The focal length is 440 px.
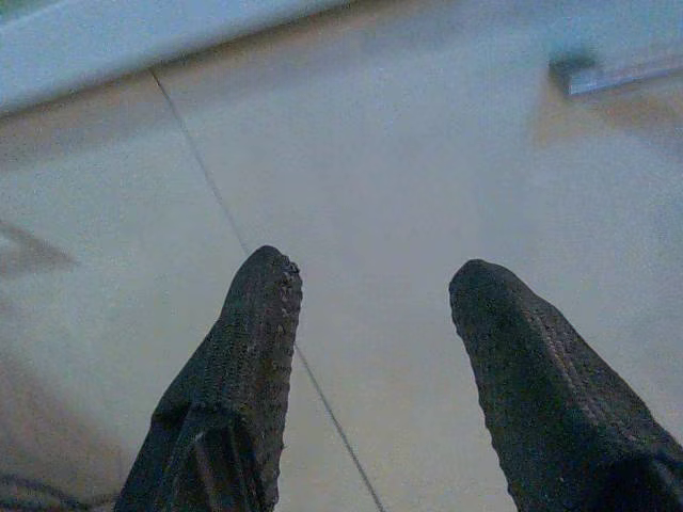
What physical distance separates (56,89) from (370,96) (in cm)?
16.4

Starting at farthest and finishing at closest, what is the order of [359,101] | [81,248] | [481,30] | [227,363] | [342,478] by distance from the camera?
[342,478] > [81,248] > [359,101] > [481,30] > [227,363]

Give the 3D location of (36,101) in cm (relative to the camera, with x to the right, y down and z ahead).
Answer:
(-16.6, -8.4, 22.8)

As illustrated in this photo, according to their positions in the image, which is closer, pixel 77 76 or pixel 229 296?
pixel 229 296

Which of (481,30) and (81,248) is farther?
(81,248)

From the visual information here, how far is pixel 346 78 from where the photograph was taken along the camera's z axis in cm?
19.9

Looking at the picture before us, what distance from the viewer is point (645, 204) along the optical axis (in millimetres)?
211

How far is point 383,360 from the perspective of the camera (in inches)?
12.63

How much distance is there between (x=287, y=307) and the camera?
3.57 inches

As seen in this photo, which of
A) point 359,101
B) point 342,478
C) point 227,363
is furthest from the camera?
point 342,478

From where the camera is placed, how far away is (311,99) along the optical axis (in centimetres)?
20.9

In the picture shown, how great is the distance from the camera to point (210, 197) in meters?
0.259

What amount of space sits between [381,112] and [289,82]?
46 millimetres

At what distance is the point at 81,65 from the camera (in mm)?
209

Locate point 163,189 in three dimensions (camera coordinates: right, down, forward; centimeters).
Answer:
(-11.1, -4.1, 26.0)

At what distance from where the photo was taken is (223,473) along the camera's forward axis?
61 mm

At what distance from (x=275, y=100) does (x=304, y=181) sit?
1.84 inches

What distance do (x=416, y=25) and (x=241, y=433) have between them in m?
0.177

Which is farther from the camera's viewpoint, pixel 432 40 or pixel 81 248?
pixel 81 248

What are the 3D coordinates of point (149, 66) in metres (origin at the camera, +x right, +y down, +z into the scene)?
(-0.096, -0.094, 0.209)

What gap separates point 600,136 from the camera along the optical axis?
0.193 meters

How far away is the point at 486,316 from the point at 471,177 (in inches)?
5.85

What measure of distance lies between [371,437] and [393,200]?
261 millimetres
